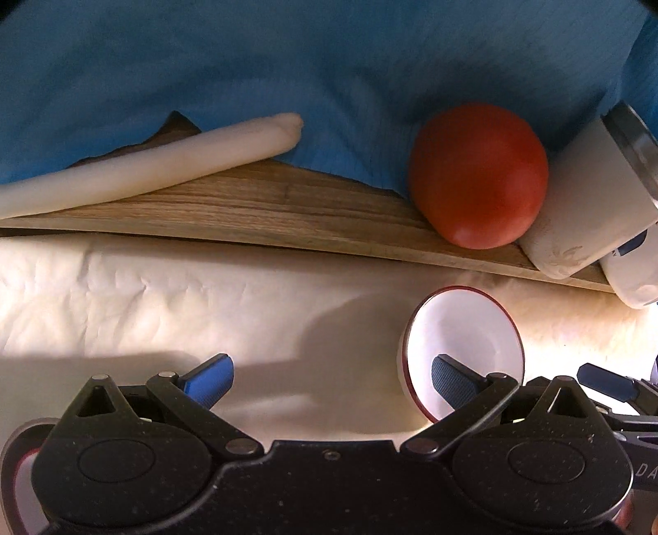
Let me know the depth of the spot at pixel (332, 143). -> 15 cm.
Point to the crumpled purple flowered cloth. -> Crumpled purple flowered cloth not found.
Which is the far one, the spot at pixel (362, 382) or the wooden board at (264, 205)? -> The spot at pixel (362, 382).
